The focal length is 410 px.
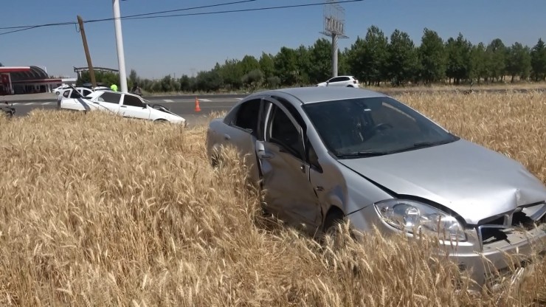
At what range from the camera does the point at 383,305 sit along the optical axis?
1769mm

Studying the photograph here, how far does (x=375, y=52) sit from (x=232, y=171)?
5976 cm

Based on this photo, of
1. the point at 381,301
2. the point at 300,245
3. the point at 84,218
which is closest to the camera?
the point at 381,301

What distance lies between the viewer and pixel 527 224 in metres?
2.79

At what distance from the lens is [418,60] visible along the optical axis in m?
58.3

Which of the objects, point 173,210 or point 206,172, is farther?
point 206,172

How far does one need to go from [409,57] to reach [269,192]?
193 ft

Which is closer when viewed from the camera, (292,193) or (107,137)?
(292,193)

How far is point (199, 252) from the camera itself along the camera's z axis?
9.53 ft

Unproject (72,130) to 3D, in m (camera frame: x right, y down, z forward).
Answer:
(-4.34, -0.50, 8.92)

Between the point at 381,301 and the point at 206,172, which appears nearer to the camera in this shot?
the point at 381,301

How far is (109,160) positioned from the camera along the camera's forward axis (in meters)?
5.17

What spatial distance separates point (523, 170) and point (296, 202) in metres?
1.93

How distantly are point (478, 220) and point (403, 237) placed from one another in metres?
0.79

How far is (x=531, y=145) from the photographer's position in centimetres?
544

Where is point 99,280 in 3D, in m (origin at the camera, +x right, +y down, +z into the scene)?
(-0.96, 0.70, 2.29)

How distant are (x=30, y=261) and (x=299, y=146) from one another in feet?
7.67

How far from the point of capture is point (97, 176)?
15.2ft

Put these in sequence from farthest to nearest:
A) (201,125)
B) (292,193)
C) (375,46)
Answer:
(375,46) → (201,125) → (292,193)

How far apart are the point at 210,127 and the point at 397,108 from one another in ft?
9.56

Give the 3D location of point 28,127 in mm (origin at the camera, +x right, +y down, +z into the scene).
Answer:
(-5872, -629, 9883)

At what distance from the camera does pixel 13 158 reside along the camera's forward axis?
5812mm

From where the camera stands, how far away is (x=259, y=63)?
70062mm
